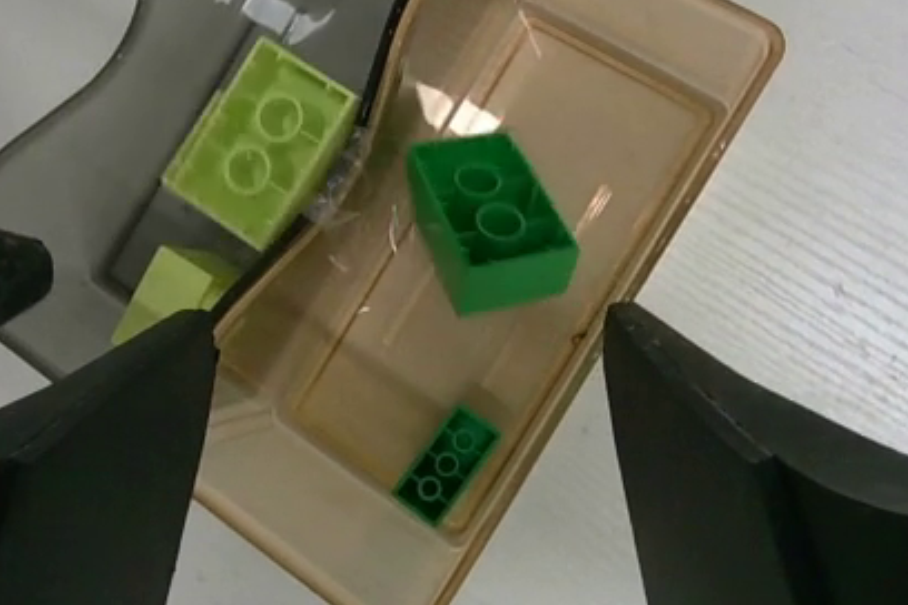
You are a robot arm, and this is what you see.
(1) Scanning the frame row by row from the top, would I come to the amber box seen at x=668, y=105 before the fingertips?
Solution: Yes.
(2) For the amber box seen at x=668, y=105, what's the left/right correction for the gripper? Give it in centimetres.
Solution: Right by 7.2 cm.
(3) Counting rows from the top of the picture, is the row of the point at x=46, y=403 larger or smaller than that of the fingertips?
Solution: Larger.
